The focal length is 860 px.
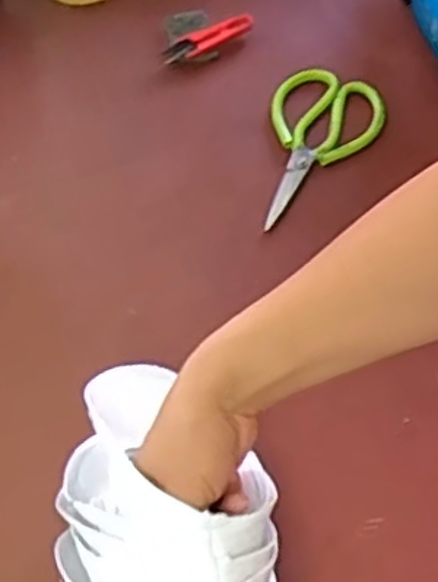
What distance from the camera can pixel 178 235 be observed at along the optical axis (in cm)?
74.2

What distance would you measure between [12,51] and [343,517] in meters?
0.546

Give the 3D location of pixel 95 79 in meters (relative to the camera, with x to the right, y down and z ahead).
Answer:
(-0.120, -0.207, 0.821)

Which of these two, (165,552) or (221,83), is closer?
(165,552)

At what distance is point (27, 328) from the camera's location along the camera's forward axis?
0.696 m

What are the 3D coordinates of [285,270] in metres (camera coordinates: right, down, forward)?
(0.057, -0.018, 0.737)

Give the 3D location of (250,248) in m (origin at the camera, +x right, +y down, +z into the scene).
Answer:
(0.027, -0.037, 0.735)

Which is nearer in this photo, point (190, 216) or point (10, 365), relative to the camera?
point (10, 365)

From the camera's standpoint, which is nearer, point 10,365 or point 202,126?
point 10,365

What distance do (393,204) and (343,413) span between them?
0.662 ft

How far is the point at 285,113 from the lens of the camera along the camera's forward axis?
0.795 meters

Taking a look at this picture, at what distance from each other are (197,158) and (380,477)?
322 millimetres

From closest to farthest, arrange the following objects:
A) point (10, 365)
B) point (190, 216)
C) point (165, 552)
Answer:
point (165, 552) < point (10, 365) < point (190, 216)

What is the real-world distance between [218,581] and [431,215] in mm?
233

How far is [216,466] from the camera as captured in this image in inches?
19.53

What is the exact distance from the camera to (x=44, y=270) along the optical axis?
2.366 feet

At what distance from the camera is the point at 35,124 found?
0.791 meters

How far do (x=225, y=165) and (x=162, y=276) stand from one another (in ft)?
0.393

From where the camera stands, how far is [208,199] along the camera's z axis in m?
0.754

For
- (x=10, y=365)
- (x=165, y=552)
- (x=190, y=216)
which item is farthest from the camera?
(x=190, y=216)

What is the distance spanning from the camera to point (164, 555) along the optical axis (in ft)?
1.584

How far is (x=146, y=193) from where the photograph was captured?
2.488 ft

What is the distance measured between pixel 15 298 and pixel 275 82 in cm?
32.4
